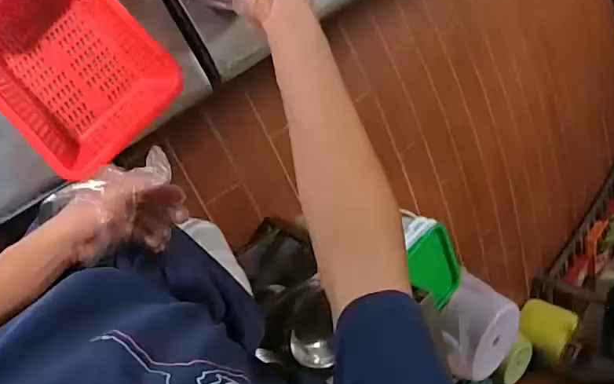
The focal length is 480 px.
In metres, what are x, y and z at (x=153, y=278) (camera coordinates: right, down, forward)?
(-0.153, 0.092, 0.475)

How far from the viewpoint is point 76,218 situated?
418 millimetres

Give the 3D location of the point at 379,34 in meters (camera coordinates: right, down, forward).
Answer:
(0.315, -0.605, 1.858)

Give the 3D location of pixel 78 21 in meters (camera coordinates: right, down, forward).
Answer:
(-0.287, -0.218, 0.536)

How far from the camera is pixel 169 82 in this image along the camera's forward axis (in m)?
0.54

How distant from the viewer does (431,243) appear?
154.8 centimetres

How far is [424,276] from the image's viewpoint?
1453mm

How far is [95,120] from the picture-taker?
1.873 feet

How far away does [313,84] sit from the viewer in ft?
1.39

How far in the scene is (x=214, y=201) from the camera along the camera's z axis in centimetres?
153.5

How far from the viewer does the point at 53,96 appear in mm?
539

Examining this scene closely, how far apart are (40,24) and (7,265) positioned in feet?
1.05

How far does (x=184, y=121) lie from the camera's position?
1.43 m
